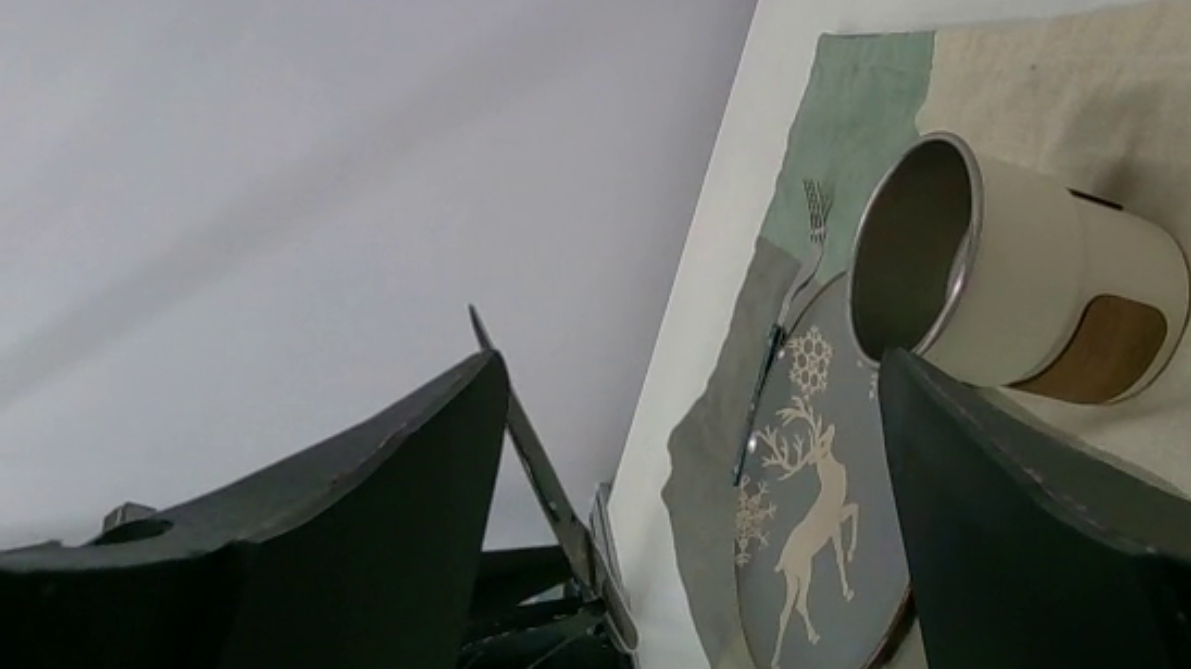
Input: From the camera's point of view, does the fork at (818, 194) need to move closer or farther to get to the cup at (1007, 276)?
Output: closer
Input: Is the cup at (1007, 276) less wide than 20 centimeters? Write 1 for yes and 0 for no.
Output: 1
